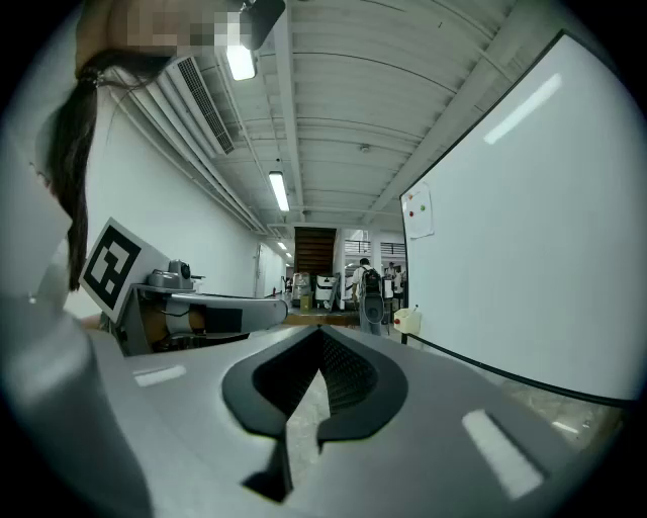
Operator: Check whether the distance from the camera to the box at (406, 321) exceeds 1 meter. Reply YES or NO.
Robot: NO.
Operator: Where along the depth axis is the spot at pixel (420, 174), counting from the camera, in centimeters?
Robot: 201.3 centimeters from the camera.
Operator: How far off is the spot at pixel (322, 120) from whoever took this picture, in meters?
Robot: Maybe 1.325 meters.
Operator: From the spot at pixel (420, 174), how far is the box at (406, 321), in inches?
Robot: The distance is about 93.3 inches.
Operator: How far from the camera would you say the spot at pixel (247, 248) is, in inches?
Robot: About 147.5 inches from the camera.
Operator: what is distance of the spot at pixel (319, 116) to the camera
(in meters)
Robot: The depth is 1.273 meters.
